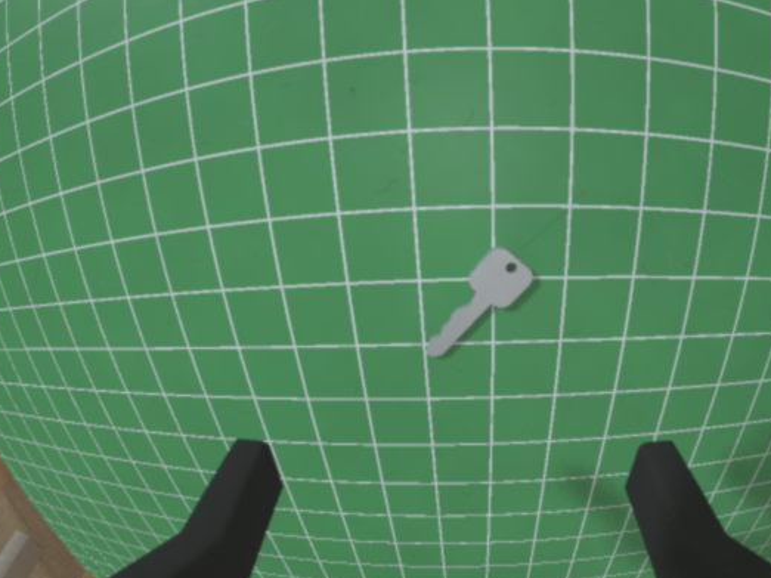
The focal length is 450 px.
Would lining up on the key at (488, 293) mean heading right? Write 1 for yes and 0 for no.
1
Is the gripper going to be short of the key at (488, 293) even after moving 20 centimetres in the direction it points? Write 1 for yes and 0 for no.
0
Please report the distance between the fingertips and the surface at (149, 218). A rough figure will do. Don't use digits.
fifteen centimetres
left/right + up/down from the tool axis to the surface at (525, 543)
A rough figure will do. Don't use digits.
right four centimetres, down fifteen centimetres
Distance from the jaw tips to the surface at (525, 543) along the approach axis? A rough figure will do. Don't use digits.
eight centimetres
